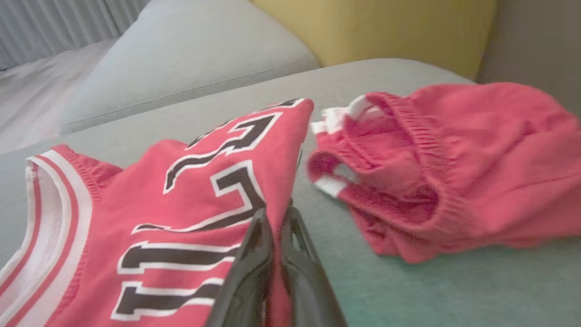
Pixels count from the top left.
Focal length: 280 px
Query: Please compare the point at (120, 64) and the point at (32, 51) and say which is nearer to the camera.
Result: point at (120, 64)
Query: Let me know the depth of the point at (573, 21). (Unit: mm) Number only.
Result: 462
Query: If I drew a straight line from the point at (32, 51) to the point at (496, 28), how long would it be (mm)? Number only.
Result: 4089
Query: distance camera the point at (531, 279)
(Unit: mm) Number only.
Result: 148
